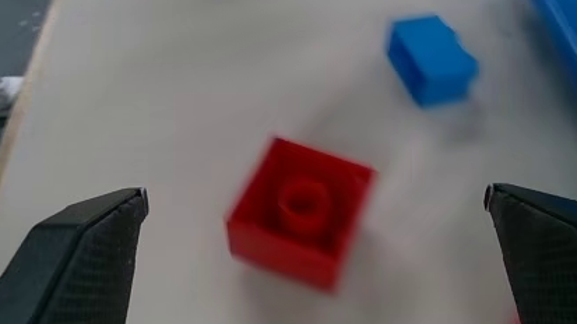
In this photo, which edge of the small blue block @ <429, 59> faces toward the red block @ <292, 222>: right or left?
a: left b: right

a

To crop away whatever lies beyond the red block @ <292, 222>, on the side opposite the small blue block @ <429, 59>, which edge of the image would you trim, right or left?
a: right b: left

b

